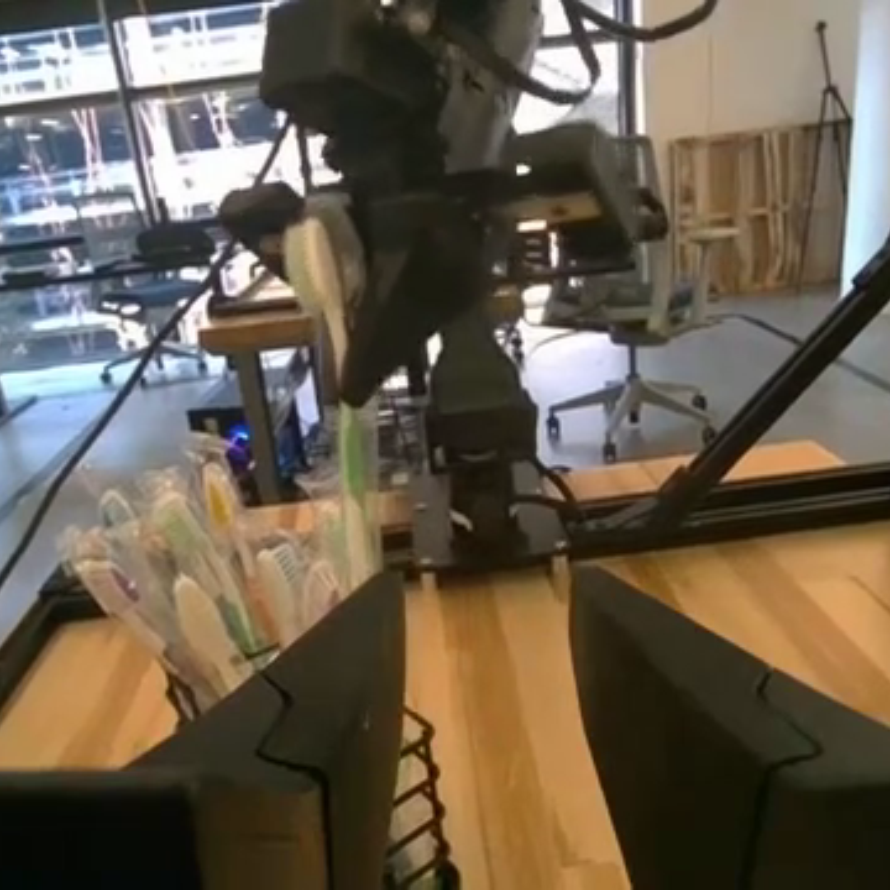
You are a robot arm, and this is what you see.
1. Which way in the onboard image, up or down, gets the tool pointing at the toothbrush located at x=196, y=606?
down
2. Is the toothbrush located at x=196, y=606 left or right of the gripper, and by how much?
left 10.4 cm
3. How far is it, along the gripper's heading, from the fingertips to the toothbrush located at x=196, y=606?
19.2 cm
